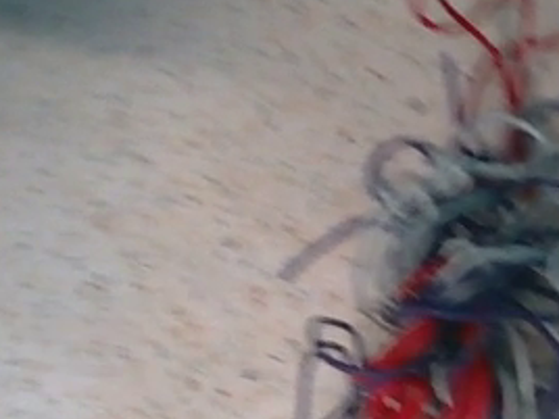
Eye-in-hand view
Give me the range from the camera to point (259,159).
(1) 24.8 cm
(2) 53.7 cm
1
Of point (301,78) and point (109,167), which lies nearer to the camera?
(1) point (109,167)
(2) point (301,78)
2
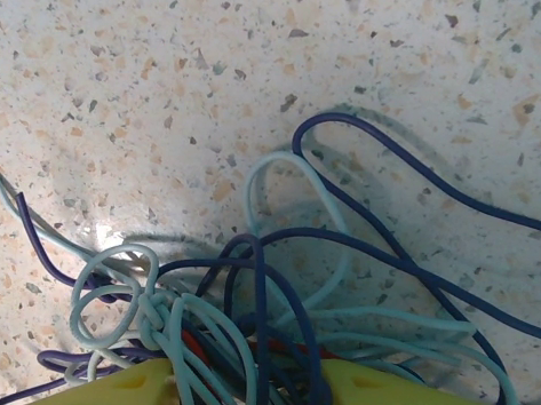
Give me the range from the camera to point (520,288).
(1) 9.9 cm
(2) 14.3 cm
1
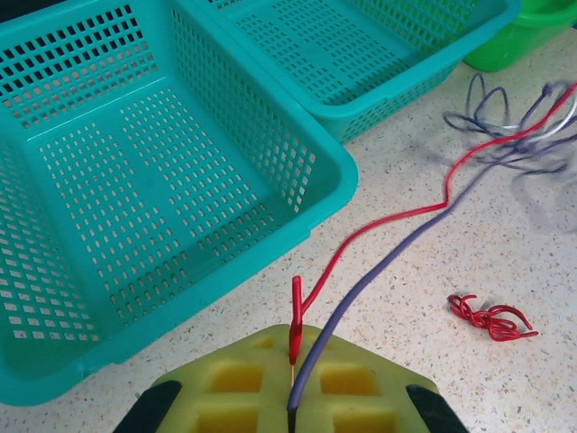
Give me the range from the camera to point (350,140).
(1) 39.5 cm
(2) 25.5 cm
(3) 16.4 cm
1
